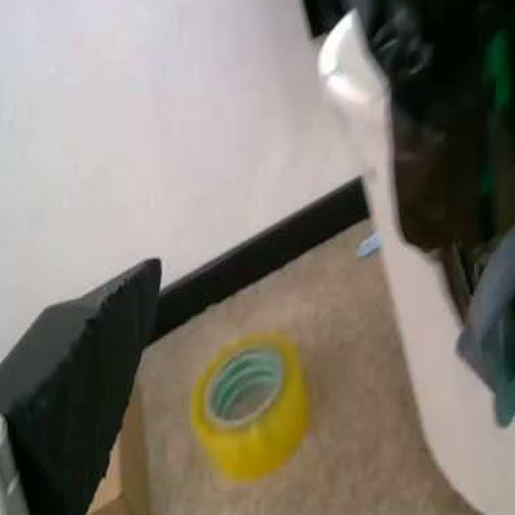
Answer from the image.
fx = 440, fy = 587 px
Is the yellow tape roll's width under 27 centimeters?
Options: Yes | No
Yes
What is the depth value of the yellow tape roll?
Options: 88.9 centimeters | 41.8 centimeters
41.8 centimeters
